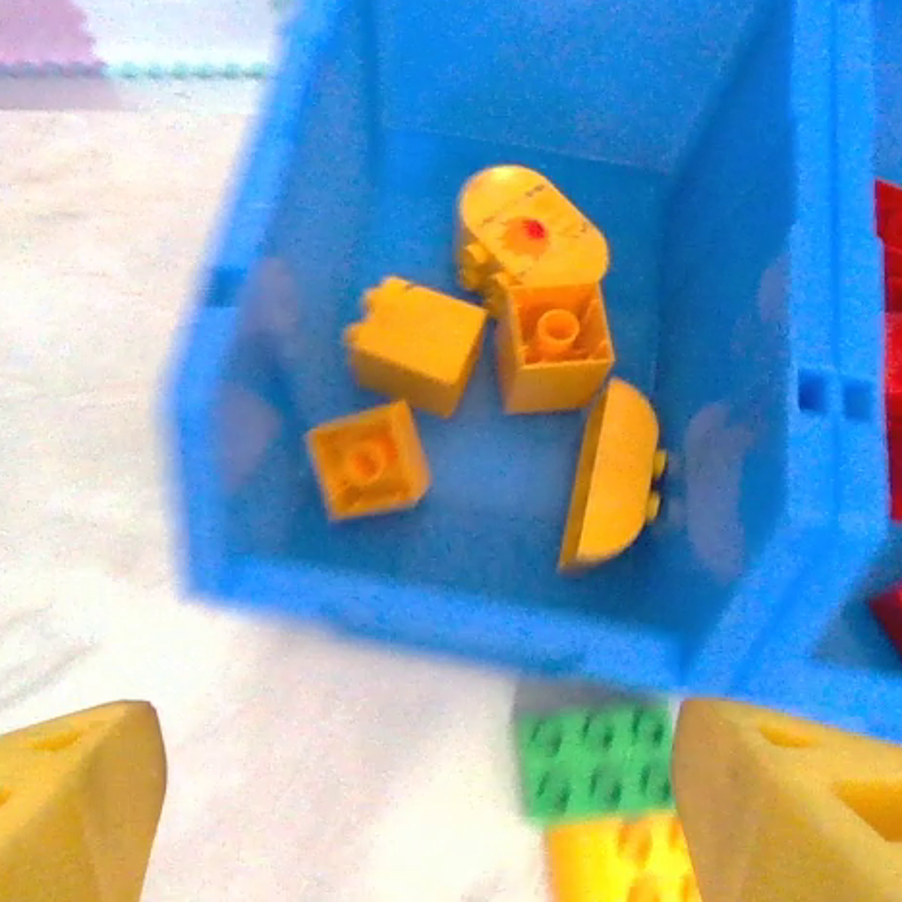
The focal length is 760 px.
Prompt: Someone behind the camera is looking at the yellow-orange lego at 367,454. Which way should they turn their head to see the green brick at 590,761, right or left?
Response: right

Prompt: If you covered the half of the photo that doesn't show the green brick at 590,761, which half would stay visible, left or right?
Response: right

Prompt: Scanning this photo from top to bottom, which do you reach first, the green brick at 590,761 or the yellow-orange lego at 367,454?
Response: the yellow-orange lego

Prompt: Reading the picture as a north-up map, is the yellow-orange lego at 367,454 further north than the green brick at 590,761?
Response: yes

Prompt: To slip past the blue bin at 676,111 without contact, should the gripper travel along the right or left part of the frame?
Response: left

